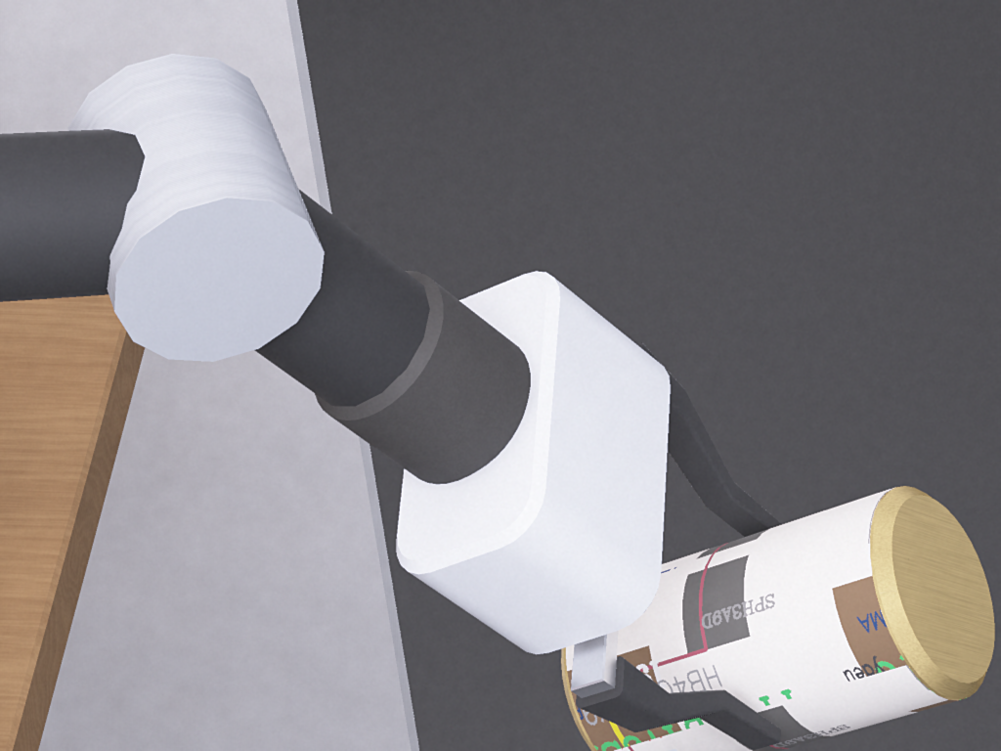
- Say the depth of the can at pixel (813, 626). Give it in m.
- Approximately 0.896 m
- Which of the spot at pixel (313, 702) and the spot at pixel (465, 166) is at the greater distance from the camera?
- The spot at pixel (465, 166)
- How distant is the spot at pixel (36, 500) from the can at pixel (813, 626)? Give it in m.
- Approximately 0.365 m
- What's the camera-distance offset of the spot at pixel (36, 500) beyond the spot at pixel (754, 746)? Give it in m.
- Approximately 0.225 m
